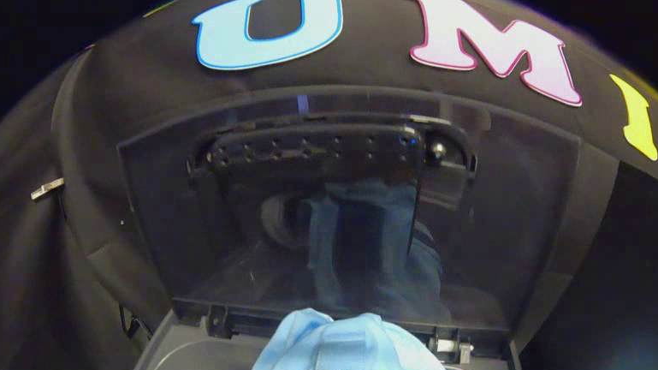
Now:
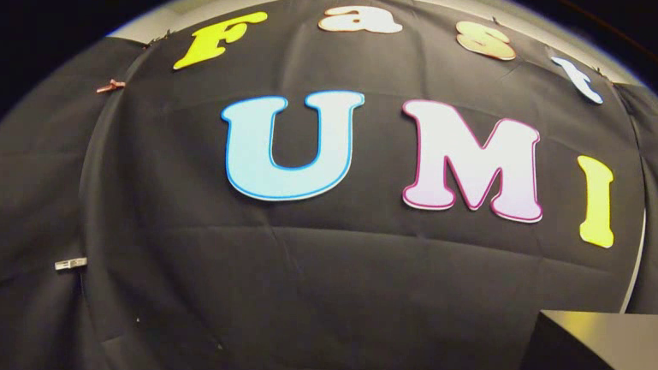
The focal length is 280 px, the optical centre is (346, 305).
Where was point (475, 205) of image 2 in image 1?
[502, 73]
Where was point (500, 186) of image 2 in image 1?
[529, 65]
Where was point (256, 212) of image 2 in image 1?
[232, 83]
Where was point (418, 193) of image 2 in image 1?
[430, 53]
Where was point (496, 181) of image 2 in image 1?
[523, 59]
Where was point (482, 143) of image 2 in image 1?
[500, 28]
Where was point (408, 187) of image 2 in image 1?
[416, 47]
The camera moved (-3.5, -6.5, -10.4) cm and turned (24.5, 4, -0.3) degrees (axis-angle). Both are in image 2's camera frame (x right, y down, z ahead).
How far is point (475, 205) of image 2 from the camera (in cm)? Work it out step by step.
Same point in image 1: (502, 73)
Lens distortion: too large to triangulate
Depth by eye ≈ 53.8 cm
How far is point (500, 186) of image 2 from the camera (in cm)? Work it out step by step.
Same point in image 1: (529, 65)
Lens distortion: too large to triangulate
Depth by eye ≈ 51.5 cm
